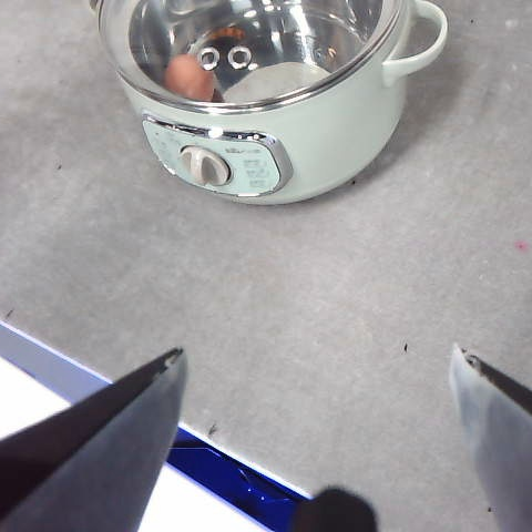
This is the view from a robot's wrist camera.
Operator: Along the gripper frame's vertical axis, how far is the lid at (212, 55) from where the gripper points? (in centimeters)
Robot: up by 8.5
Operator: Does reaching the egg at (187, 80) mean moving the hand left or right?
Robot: left
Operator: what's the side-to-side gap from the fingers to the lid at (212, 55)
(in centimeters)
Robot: left by 10.7
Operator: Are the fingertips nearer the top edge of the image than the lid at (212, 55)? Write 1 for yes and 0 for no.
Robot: 0
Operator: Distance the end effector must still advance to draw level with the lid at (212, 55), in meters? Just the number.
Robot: 0.394
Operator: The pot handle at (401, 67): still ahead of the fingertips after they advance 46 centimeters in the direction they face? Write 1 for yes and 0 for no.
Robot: 0
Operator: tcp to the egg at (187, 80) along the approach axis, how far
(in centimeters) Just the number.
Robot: 33.8
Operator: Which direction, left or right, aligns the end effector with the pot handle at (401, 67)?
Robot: right
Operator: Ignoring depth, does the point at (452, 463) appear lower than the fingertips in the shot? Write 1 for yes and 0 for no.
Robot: 1
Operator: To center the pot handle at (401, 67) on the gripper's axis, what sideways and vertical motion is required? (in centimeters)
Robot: right by 5.4 and up by 7.4
